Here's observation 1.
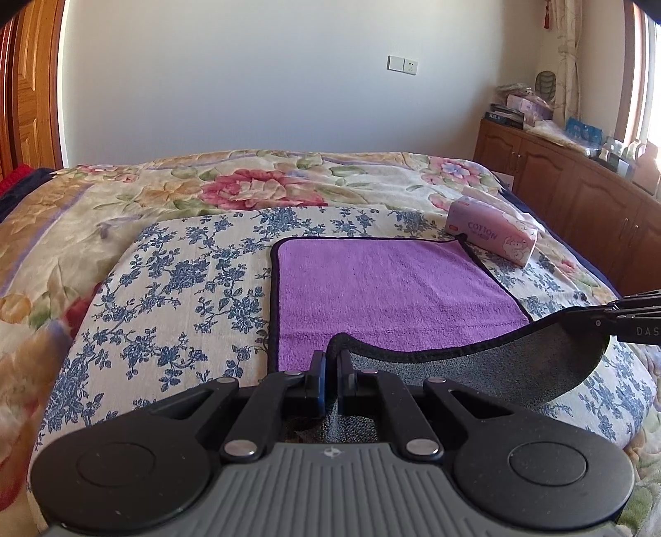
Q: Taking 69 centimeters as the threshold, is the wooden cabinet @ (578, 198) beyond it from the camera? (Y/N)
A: Y.
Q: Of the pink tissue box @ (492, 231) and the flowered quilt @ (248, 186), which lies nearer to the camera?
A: The pink tissue box.
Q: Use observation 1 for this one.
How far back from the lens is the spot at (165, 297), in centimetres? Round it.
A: About 28 centimeters.
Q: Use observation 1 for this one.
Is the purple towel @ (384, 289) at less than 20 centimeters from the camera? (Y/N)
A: N.
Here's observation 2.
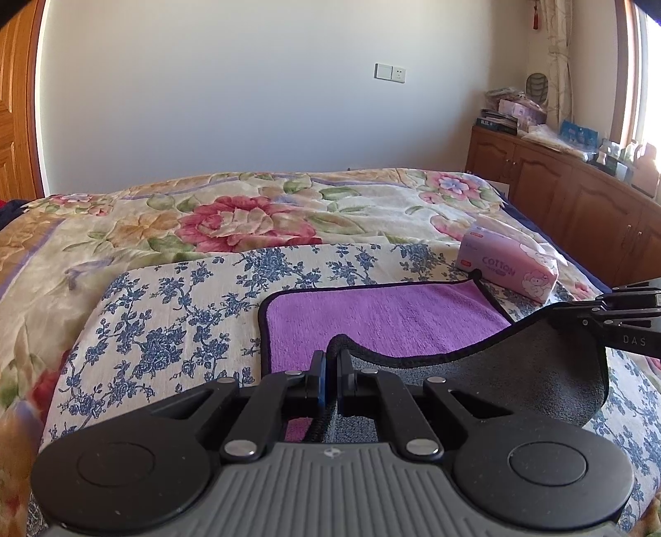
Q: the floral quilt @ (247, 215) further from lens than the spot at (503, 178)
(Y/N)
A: N.
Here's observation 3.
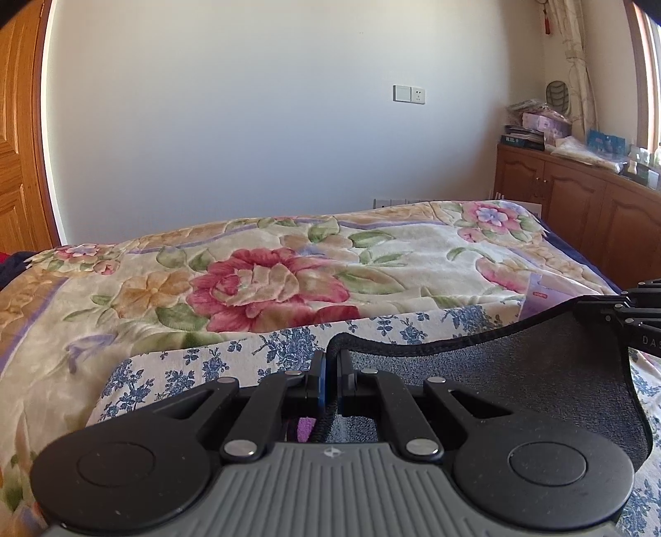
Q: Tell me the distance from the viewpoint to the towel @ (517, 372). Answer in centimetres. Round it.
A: About 19 centimeters.
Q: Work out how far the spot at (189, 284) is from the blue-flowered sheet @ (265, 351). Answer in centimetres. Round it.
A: About 25 centimeters.
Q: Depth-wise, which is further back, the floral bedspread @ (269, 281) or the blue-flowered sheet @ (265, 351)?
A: The floral bedspread.
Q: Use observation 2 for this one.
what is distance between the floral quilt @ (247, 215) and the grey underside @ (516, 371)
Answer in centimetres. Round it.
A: About 53 centimeters.
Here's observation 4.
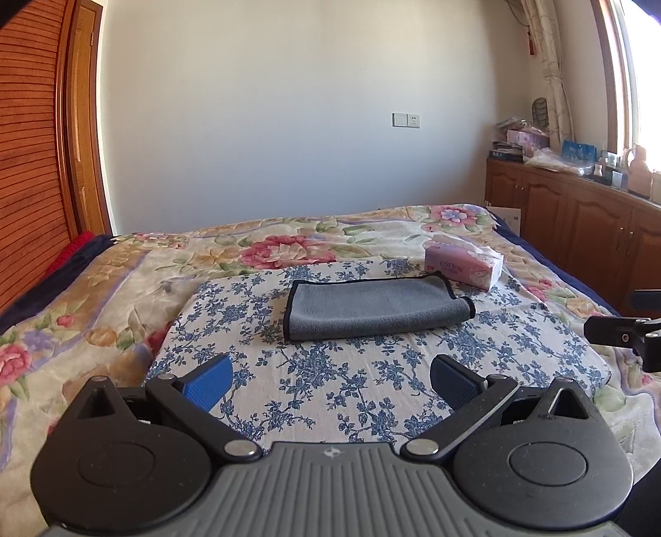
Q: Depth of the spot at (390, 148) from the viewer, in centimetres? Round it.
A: About 167 centimeters.
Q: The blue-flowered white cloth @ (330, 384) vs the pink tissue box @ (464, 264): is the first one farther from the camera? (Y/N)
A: N.
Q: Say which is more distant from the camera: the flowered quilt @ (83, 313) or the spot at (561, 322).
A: The flowered quilt @ (83, 313).
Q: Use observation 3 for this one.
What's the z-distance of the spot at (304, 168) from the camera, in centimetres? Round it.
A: About 136 centimeters.
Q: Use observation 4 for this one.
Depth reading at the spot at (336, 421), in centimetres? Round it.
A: About 30 centimeters.
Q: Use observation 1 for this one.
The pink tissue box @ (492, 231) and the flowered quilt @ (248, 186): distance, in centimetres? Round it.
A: About 50 centimeters.
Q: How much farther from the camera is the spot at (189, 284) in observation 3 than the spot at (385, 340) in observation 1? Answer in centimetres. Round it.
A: 23 centimeters.
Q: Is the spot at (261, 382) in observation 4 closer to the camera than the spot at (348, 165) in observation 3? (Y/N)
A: Y.
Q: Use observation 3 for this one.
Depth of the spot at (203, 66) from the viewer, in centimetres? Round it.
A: About 102 centimeters.
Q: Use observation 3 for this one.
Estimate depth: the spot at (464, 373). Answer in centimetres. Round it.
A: About 19 centimeters.
